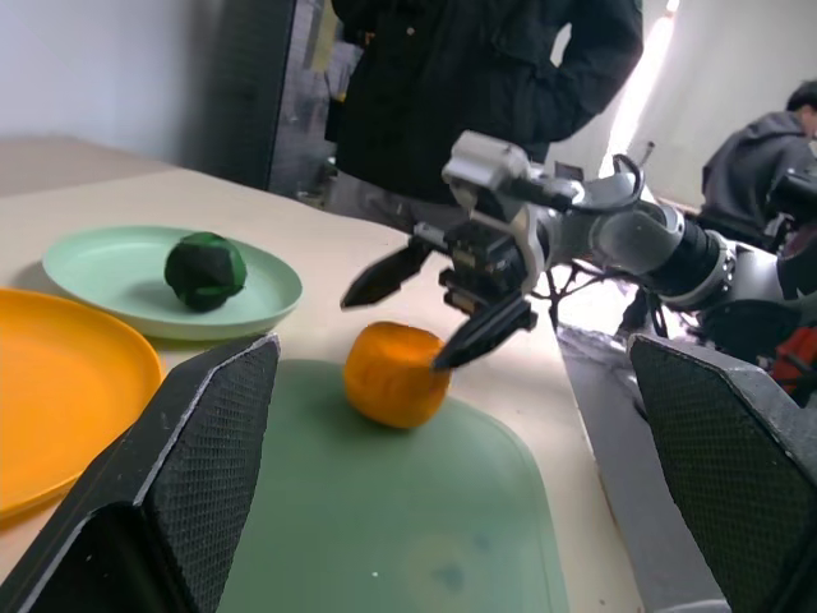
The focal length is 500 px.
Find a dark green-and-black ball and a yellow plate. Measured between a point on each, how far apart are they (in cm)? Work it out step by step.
Dark green-and-black ball: at (206, 268), depth: about 38.0 cm
Yellow plate: at (81, 373), depth: about 28.9 cm
Gap in the image plane: about 7.8 cm
Depth gap = 38.0 - 28.9 = 9.1 cm
Straight-line distance = sqrt(gap in the image plane^2 + depth gap^2) = sqrt(7.8^2 + 9.1^2) = 12.0 cm
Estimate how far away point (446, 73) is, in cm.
90.7
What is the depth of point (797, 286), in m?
0.357
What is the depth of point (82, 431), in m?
0.251
